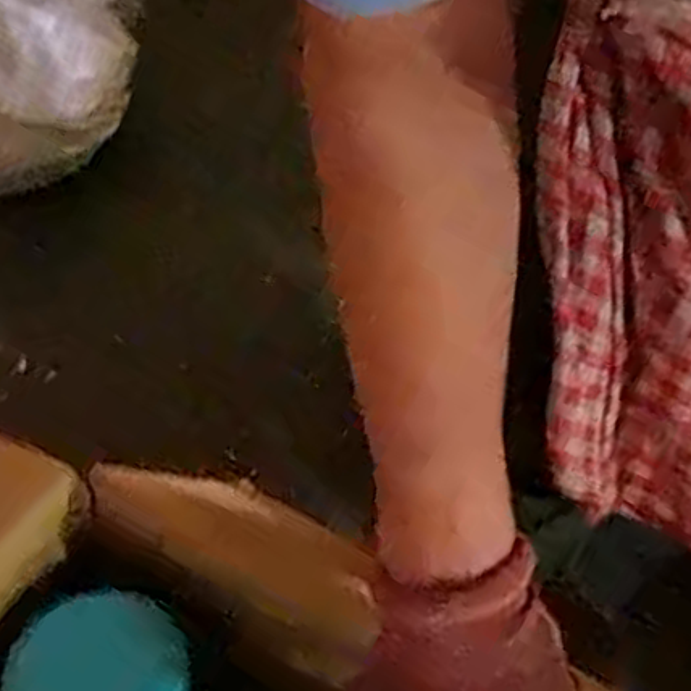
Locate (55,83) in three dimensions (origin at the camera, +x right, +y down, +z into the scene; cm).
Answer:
(-35.6, -32.2, 126.1)

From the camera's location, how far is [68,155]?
1.315 m

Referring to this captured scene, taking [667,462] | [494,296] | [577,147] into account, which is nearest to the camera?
[494,296]

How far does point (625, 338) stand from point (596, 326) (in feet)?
0.055

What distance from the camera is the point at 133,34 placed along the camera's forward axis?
1416mm

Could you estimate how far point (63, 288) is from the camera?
4.590 feet

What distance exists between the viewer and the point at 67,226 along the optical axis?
4.506 feet

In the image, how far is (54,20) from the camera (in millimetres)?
1266

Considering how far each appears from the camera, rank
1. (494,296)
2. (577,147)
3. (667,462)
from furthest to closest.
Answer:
1. (667,462)
2. (577,147)
3. (494,296)

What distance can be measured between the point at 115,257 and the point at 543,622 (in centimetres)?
117.0

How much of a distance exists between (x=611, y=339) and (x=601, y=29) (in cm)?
16.0

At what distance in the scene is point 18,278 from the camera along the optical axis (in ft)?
4.340

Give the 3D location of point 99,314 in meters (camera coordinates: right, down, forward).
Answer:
(-0.325, -0.042, 1.371)

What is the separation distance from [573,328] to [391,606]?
23.5 centimetres

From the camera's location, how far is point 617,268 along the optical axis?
546mm

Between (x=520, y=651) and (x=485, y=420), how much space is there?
0.268ft

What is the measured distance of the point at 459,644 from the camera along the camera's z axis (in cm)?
37.8

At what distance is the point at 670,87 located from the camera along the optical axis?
485 mm

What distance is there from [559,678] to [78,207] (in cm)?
114.8

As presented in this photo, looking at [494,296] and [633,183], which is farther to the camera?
[633,183]

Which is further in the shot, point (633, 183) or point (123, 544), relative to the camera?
point (123, 544)

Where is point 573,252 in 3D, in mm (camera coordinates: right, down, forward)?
(116, -48, 541)
